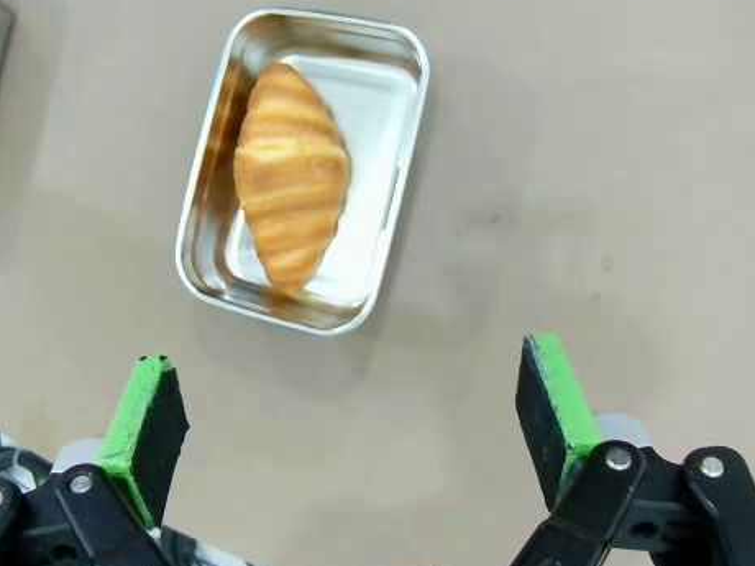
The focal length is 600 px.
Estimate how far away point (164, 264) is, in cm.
41.8
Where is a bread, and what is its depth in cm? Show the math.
Position in the image: (292, 161)
Edges: (266, 272), (312, 88)
Size in the image = √((312 − 266)² + (272 − 88)²) = 190 px
Real size ≈ 12.0 cm
Depth = focal length × real size ÷ size in the image = 600 × 12.0 ÷ 190 = 37.9 cm
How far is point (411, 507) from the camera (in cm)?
37.1
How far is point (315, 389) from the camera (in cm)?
39.0
